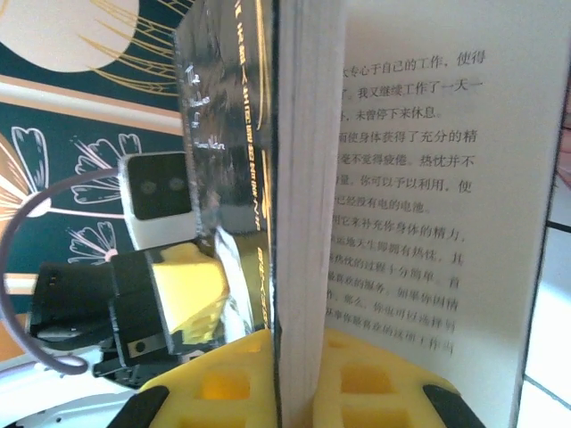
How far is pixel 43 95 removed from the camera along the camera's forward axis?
59.1 cm

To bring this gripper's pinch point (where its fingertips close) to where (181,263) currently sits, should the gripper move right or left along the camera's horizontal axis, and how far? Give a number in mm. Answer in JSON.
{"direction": "left", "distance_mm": 51}

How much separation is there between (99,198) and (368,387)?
2.283 feet

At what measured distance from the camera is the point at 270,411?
2.42 inches

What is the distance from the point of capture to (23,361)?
350 millimetres

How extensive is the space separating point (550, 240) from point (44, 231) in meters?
0.731

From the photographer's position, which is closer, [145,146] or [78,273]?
[78,273]

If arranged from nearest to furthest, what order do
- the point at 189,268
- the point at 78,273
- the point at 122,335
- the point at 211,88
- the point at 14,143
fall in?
the point at 211,88 < the point at 189,268 < the point at 122,335 < the point at 78,273 < the point at 14,143

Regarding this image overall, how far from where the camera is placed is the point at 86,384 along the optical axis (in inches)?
12.85

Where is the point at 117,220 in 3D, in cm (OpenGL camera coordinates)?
(-32.6, -0.6, -68.1)

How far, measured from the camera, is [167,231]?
0.680 ft

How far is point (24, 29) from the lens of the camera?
559mm

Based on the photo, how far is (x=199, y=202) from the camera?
0.175m

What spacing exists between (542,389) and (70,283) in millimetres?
328

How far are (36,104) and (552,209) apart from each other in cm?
72.2

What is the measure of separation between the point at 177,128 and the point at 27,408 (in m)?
0.495

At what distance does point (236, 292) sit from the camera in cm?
14.6

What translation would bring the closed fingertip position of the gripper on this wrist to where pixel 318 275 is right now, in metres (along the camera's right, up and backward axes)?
(0.003, 0.025, 0.035)

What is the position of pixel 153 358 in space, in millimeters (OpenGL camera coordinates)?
(-79, -84, -209)

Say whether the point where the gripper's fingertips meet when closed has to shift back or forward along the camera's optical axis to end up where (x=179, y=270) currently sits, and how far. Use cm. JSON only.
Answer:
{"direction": "forward", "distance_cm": 7.1}

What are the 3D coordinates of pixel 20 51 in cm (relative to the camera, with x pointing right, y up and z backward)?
(-42.8, 26.9, -56.4)

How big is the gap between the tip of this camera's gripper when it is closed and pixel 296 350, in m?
0.034

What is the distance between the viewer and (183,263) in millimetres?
166

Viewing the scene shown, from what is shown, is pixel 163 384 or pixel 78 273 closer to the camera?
pixel 163 384

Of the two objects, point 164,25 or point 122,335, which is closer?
point 122,335

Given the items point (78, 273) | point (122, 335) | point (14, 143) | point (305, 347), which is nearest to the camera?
point (305, 347)
